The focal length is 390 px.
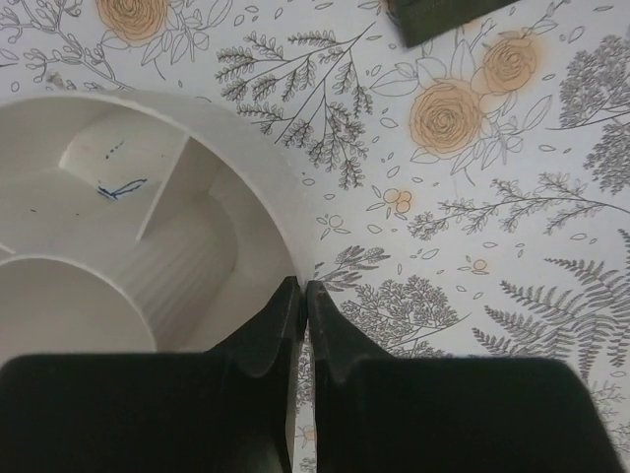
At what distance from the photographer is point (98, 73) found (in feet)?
0.722

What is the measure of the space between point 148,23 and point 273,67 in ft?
0.238

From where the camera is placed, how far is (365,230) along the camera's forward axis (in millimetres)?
239

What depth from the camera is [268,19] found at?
0.666 ft

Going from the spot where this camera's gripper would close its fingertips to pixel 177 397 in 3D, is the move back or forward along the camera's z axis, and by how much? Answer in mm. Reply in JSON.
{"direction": "back", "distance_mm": 118}

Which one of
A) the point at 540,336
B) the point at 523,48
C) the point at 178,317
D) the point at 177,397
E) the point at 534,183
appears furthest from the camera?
the point at 540,336

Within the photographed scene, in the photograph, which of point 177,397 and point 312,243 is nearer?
point 177,397

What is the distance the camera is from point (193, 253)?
0.571 ft

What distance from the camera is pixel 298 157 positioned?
22.7 centimetres

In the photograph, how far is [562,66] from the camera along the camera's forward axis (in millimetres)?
199

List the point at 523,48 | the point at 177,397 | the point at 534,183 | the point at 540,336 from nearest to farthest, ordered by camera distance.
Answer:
the point at 177,397
the point at 523,48
the point at 534,183
the point at 540,336

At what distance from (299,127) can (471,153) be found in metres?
0.098

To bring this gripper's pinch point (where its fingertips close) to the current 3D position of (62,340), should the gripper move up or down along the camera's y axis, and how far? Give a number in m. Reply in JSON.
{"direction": "down", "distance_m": 0.025}

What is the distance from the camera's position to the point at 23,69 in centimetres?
22.3

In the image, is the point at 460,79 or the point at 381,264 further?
the point at 381,264

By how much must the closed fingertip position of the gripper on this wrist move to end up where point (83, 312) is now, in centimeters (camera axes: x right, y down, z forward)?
(-9.2, 1.2, 1.1)

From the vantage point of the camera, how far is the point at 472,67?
203 millimetres

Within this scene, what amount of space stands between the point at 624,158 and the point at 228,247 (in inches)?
8.85

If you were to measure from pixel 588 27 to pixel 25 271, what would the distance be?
0.273 metres

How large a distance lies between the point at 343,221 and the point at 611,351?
0.656 ft

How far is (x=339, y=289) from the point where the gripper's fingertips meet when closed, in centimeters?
10.8

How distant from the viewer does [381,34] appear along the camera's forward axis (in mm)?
201

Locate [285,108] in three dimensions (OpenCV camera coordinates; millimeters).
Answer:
(-12, -74, 218)

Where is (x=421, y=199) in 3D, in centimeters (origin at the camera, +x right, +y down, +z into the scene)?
(6.8, -2.4, 22.9)

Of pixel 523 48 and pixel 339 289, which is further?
pixel 339 289

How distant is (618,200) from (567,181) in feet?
0.106

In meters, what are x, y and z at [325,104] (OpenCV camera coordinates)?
(0.010, -0.075, 0.216)
